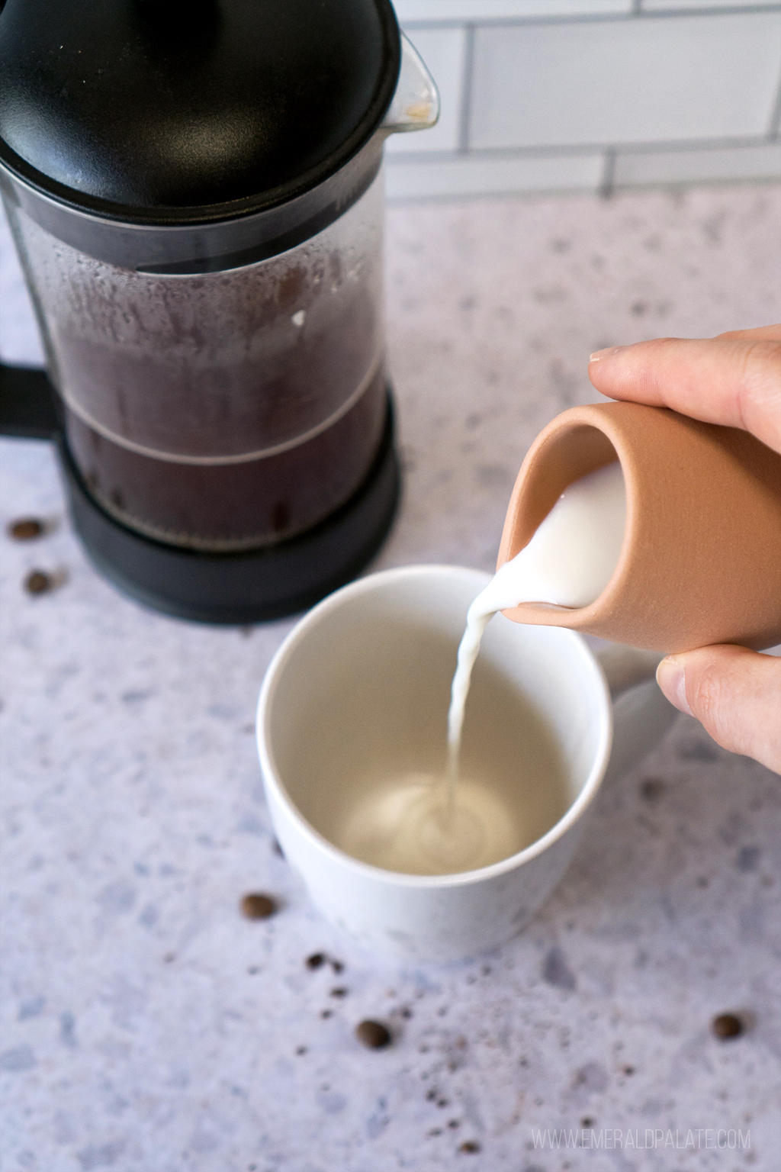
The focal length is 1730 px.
narrower than 20cm, the mug rim? Yes
how far away is the mug rim from the camera in this shot
Measure in centimetres. 39cm or so.
